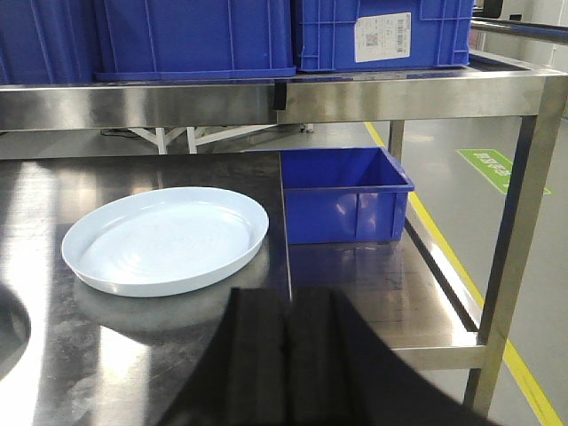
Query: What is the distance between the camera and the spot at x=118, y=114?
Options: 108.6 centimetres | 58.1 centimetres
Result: 58.1 centimetres
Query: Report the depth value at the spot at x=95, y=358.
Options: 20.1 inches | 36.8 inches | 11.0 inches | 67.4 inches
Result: 11.0 inches
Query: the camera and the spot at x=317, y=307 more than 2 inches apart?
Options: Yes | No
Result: Yes
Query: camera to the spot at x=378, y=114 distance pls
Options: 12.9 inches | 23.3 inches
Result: 23.3 inches
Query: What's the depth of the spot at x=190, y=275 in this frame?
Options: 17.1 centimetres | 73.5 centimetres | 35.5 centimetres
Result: 35.5 centimetres
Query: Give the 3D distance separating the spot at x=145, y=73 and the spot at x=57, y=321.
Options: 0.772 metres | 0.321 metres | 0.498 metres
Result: 0.498 metres
